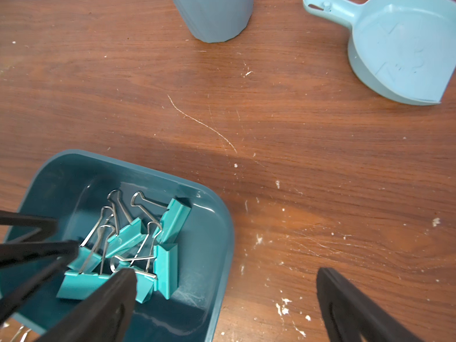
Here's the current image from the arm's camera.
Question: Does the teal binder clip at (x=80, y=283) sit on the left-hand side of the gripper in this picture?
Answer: Yes

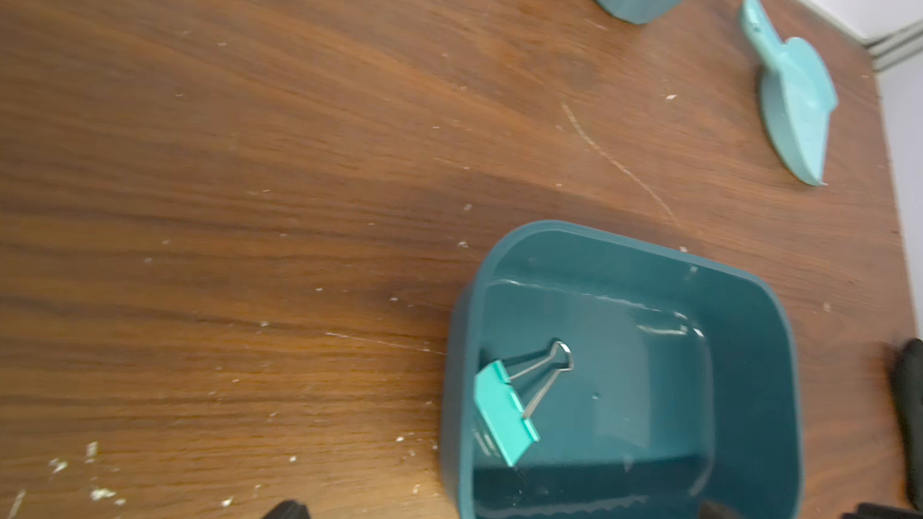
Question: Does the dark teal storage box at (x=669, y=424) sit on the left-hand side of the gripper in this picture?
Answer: No

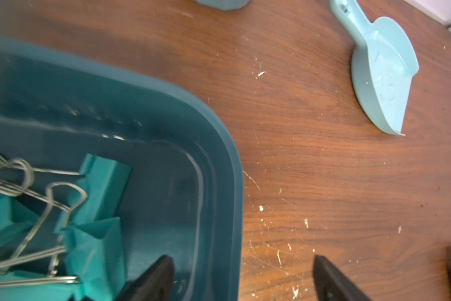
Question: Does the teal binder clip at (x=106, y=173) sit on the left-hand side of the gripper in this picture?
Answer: Yes

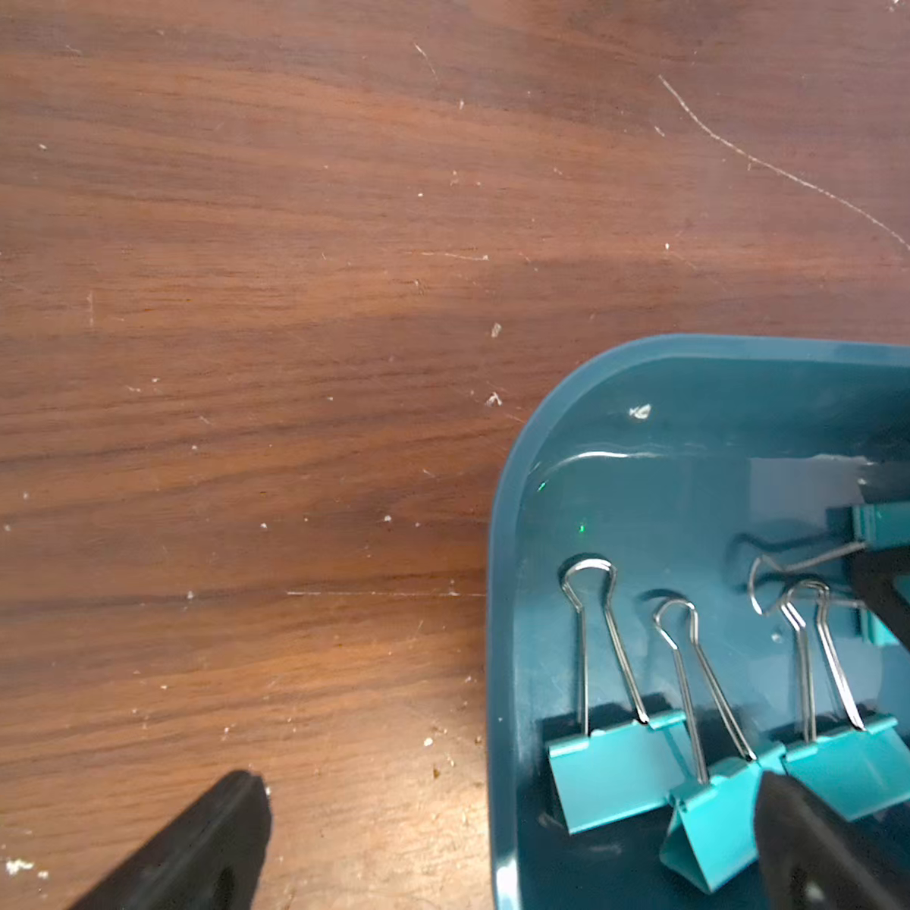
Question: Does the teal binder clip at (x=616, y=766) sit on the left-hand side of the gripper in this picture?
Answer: No

